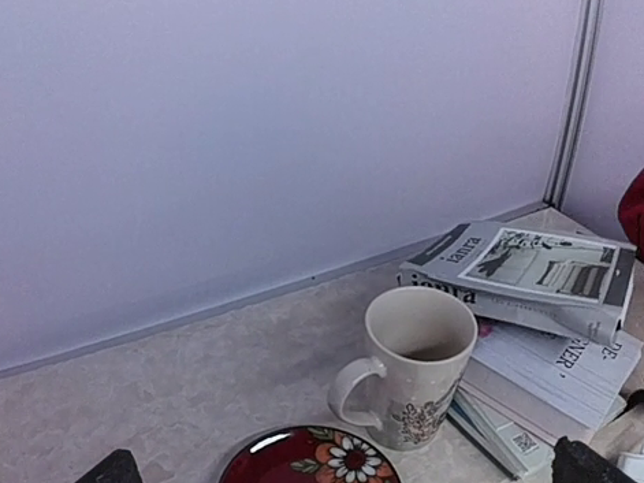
<question>Which edge of the cream mug, left or right as the camera sees it, should a person grab to hold it at the end farthest from the gripper?</question>
<answer>right</answer>
<question>To tow the cream mug further from the centre of the photo, which side of it should the rope be tied to, left or right?</question>
<answer>right</answer>
